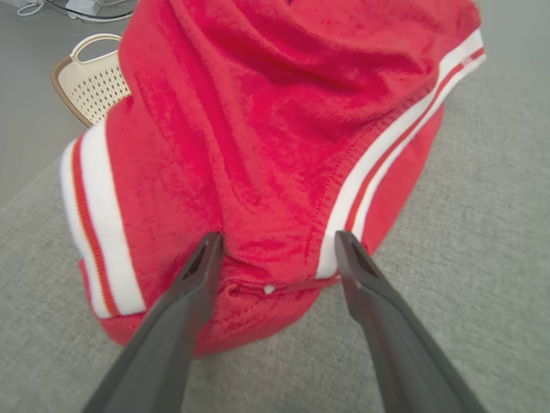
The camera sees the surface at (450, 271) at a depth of 0.112 m.
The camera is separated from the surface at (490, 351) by 0.095 m.
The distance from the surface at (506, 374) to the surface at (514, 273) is 0.042 m.
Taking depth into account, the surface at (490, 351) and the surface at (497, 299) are 0.022 m apart.
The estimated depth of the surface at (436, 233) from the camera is 0.121 m.
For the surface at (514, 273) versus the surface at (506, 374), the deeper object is the surface at (514, 273).
